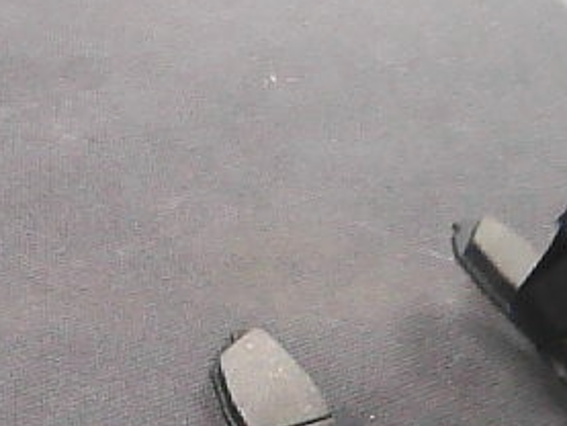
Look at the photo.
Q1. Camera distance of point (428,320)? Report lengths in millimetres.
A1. 430 millimetres

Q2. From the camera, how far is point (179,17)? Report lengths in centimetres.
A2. 58.7 centimetres

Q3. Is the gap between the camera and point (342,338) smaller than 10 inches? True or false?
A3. false

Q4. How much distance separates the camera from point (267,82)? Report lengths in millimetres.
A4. 548 millimetres

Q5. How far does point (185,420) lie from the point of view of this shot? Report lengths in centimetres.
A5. 37.8 centimetres

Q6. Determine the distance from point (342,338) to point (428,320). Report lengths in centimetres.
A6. 4.0 centimetres

